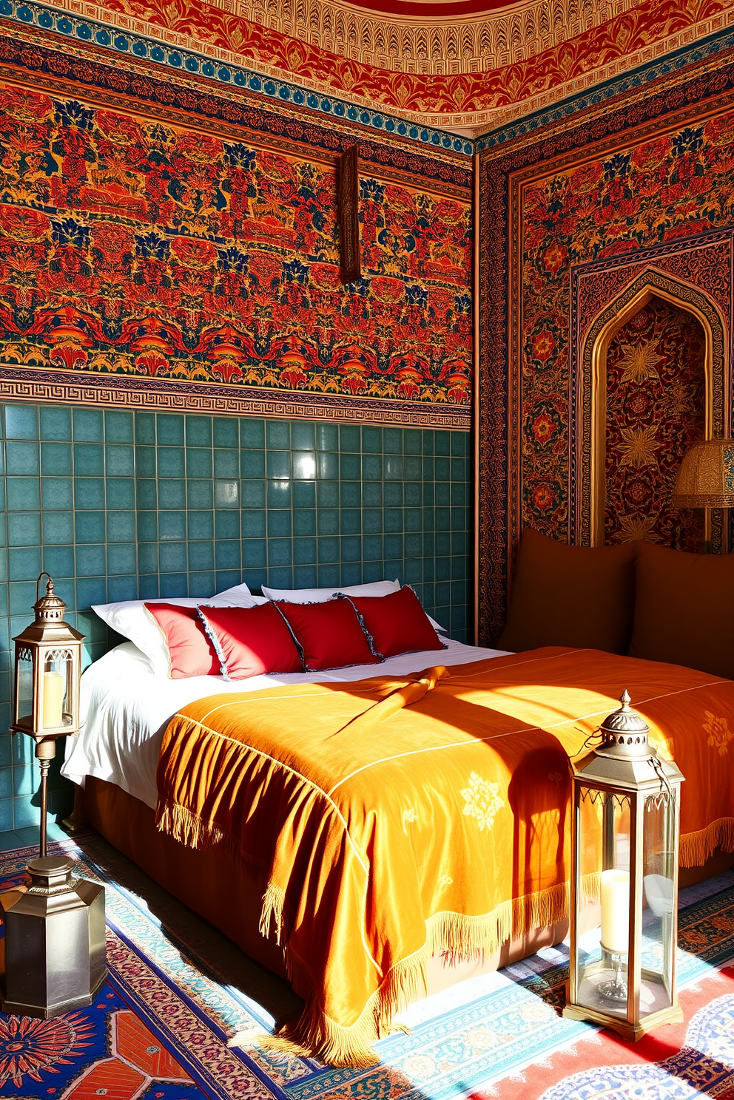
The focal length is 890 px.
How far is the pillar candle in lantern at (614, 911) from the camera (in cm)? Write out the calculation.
Opposite edges: (614, 869), (614, 951)
Physical span ~ 24.2 cm
Span in the image = 951 - 869 = 82 px
Depth = focal length * physical span / span in the image = 890 * 24.2 / 82 = 262.7 cm
